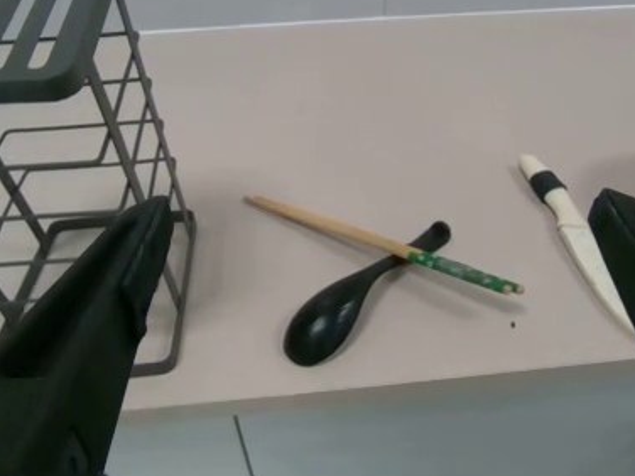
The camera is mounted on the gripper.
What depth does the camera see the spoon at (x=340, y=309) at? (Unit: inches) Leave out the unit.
13.8
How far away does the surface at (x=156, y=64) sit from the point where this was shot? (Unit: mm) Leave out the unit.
707
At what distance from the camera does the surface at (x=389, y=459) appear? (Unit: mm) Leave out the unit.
425
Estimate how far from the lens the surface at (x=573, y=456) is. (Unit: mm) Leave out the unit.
451
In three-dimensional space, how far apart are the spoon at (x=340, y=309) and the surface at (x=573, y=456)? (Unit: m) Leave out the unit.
0.262
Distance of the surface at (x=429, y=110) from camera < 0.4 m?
No.
